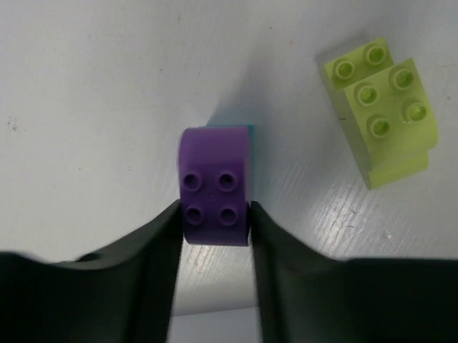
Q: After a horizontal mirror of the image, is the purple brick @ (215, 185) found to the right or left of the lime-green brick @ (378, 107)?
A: right
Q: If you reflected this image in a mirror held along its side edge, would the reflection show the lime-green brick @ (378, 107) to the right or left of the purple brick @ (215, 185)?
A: left
